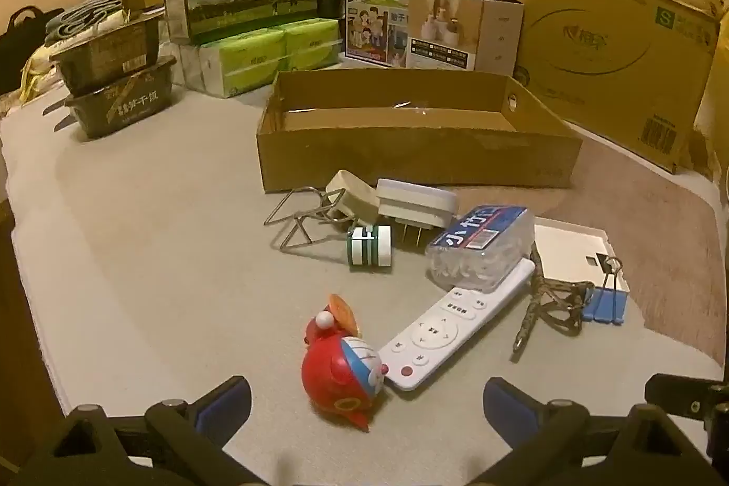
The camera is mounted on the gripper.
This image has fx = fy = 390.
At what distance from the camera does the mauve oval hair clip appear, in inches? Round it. I don't see the mauve oval hair clip anywhere in the frame.
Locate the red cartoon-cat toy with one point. (341, 373)
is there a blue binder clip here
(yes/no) Yes.
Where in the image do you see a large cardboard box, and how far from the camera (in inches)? (613, 53), 17in
